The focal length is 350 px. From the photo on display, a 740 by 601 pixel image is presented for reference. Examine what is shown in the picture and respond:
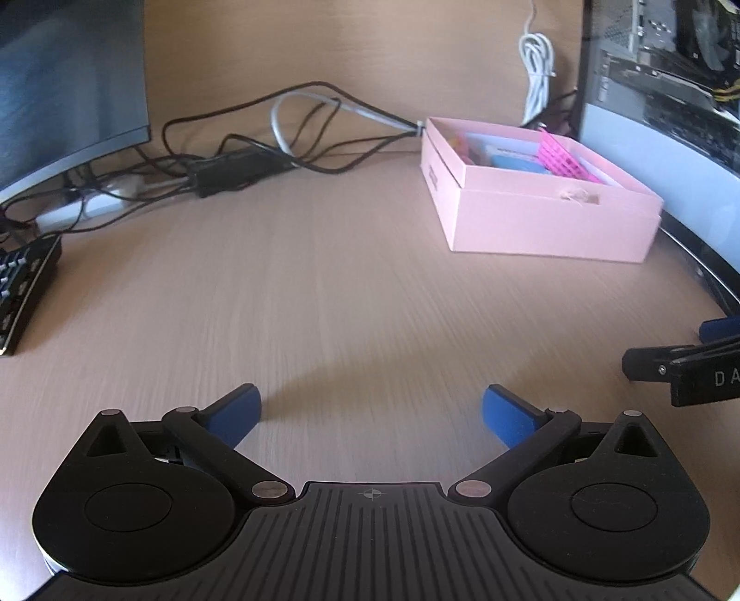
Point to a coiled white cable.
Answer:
(537, 69)

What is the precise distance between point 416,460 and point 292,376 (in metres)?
0.07

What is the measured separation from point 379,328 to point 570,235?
172 mm

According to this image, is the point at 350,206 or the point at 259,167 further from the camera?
the point at 259,167

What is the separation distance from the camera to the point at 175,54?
294mm

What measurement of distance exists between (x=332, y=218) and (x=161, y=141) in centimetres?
29.7

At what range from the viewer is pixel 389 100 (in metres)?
0.40

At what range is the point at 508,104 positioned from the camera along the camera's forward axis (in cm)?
41.7

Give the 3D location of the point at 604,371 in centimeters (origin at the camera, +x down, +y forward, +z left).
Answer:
(3.9, 16.1, -13.3)

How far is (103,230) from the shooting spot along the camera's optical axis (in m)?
0.29

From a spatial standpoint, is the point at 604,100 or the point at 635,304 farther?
the point at 604,100

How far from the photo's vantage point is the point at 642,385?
15.1 cm

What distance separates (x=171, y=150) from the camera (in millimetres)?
376

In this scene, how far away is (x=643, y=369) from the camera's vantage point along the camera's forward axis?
0.455 feet

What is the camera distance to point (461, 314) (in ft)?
0.65

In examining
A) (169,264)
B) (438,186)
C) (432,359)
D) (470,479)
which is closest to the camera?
(470,479)

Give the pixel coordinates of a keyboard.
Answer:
(23, 292)

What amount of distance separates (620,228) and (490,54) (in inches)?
12.66

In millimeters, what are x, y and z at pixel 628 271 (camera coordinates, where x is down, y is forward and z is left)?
(-28, 237, -225)
